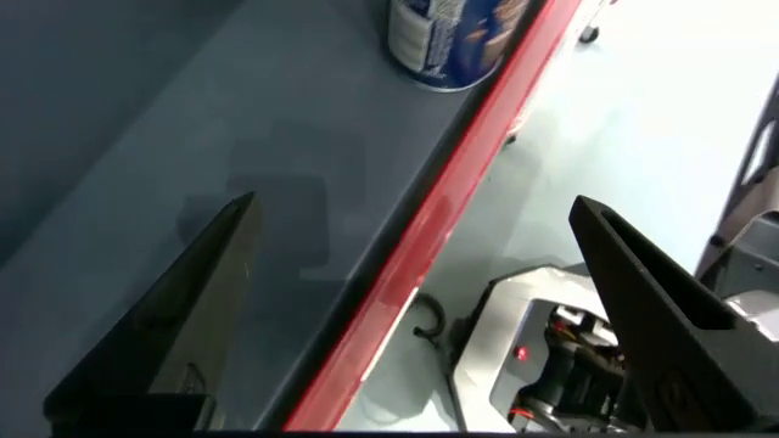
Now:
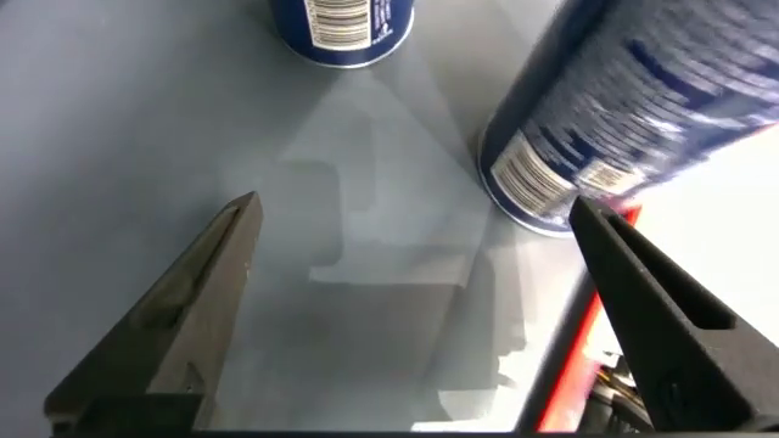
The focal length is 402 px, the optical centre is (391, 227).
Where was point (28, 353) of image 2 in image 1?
[42, 142]
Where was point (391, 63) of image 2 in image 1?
out of view
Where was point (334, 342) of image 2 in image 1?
[278, 140]
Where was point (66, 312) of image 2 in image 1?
[71, 115]
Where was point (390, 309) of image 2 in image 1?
[322, 119]
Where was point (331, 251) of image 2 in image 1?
[280, 79]
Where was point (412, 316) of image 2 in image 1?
[339, 124]
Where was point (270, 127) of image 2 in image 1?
out of view
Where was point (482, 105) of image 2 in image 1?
out of view
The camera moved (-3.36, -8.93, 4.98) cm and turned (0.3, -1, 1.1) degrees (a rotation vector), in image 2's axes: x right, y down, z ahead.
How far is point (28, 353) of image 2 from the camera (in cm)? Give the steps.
Match in image 1: (42, 142)
Lens distortion: small
Corrected for the turn = (42, 142) rotated by (-0.3, 1, -1.1) degrees = (53, 152)
Shift in y = 152 - 353 = -201 px
Pixels from centre = 152 - 227 = -75 px
Depth = (focal length * move down - pixels from centre * move ahead) / shift = (402 * (-8.93) - (-75) * 4.98) / (-201) = (-3589.86 - (-373.5)) / (-201) = -3216.36 / (-201) = 16.0 cm
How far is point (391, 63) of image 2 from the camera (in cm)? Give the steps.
Match in image 1: out of view, so can't triangulate
Estimated depth: about 19.6 cm
